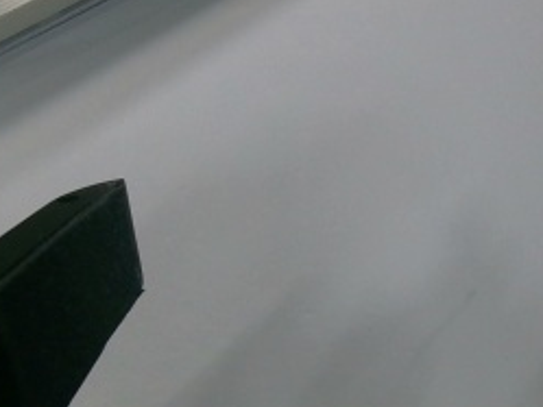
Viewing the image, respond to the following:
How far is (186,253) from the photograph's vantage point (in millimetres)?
151

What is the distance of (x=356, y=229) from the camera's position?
0.484ft

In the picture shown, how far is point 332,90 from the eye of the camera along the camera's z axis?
0.183m

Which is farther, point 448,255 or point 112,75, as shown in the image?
point 112,75

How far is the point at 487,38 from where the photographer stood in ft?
0.620

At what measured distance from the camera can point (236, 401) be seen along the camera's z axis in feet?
0.408

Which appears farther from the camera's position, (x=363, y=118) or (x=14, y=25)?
(x=14, y=25)

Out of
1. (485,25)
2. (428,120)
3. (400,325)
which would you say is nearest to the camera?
(400,325)

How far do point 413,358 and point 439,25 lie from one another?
0.143 m

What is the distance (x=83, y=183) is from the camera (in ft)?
0.565

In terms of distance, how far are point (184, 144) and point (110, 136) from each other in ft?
0.096

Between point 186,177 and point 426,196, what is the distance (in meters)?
0.082

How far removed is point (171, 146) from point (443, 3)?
134 millimetres

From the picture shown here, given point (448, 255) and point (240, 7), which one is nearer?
point (448, 255)

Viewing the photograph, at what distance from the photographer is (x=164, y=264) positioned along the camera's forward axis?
0.150 metres

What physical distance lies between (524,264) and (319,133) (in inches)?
3.22

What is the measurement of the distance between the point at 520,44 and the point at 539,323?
0.120m

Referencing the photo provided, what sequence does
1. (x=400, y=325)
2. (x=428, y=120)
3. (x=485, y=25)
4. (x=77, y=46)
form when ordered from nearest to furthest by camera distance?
(x=400, y=325) < (x=428, y=120) < (x=485, y=25) < (x=77, y=46)

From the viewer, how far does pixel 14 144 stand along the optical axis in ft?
0.613

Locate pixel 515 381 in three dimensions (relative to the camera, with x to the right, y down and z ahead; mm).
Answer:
(64, 47, 116)

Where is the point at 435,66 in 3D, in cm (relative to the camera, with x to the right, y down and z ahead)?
(6.5, -5.5, 18.4)

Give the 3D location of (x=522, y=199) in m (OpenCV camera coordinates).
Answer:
(0.082, -0.001, 0.146)

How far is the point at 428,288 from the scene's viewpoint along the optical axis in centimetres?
13.4
